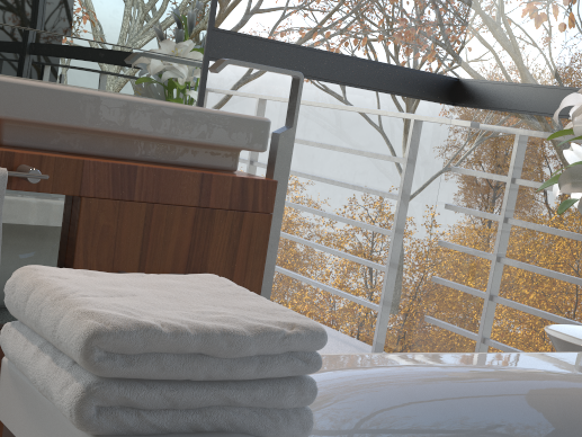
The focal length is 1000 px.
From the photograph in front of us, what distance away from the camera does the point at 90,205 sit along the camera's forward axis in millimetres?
2233

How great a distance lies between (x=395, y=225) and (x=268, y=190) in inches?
238

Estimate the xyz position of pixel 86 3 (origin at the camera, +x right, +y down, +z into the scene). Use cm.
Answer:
(-53, -55, 262)

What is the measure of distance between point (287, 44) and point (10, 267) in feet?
3.91

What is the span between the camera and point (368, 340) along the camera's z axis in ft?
183

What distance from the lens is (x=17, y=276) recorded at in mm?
1251

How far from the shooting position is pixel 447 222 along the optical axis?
5947 mm

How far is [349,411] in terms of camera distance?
1.40 meters

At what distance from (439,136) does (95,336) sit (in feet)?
17.0

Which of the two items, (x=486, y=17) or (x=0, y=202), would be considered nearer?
(x=0, y=202)

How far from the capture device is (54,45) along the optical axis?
2.61 meters

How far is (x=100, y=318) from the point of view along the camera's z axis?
3.43 ft

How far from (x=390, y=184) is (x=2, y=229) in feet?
12.8

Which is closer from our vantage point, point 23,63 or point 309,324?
point 309,324

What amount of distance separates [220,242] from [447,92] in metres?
1.28

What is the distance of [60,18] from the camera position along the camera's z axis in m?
2.59

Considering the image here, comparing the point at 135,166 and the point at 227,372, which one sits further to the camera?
the point at 135,166

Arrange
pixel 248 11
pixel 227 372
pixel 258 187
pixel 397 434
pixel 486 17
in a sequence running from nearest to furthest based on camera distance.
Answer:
pixel 227 372 → pixel 397 434 → pixel 258 187 → pixel 486 17 → pixel 248 11

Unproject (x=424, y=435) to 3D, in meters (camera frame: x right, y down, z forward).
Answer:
(0.20, 0.33, 1.49)

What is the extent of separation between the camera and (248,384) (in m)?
1.13

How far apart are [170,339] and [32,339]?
0.77 feet

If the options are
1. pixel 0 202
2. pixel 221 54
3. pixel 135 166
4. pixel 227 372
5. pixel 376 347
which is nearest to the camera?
pixel 227 372

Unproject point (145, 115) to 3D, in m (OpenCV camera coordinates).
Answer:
(-0.34, -0.24, 2.34)
